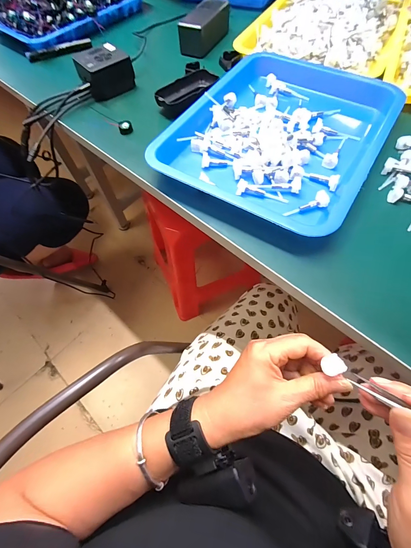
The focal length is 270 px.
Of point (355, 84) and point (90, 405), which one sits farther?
point (90, 405)

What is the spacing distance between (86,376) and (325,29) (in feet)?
2.237

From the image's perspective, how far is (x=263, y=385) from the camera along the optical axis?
22.8 centimetres

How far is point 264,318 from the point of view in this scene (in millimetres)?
524

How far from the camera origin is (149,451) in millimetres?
245

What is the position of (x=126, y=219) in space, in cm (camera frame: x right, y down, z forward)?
(-37.8, -25.9, 127.1)

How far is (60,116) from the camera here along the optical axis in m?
0.454

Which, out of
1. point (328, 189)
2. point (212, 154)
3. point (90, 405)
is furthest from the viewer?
point (90, 405)

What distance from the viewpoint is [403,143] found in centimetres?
36.9

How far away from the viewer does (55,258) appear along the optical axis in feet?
3.572

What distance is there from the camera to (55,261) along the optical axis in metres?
1.088

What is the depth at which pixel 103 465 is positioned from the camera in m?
0.245

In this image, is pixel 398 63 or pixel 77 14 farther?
pixel 77 14

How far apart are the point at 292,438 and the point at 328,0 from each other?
30.61 inches

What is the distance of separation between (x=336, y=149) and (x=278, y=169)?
98 mm

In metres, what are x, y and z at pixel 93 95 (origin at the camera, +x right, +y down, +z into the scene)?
(-0.199, -0.316, 0.472)

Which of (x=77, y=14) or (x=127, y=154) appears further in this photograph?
(x=77, y=14)

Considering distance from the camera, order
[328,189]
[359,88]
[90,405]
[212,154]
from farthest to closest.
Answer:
[90,405]
[359,88]
[212,154]
[328,189]

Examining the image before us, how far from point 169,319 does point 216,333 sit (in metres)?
0.648

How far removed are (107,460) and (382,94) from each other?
0.592m

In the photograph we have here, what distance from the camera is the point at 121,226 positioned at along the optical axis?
128.3cm

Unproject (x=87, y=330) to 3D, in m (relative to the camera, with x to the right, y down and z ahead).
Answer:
(-0.481, 0.230, 1.086)

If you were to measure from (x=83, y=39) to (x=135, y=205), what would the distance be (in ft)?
2.279
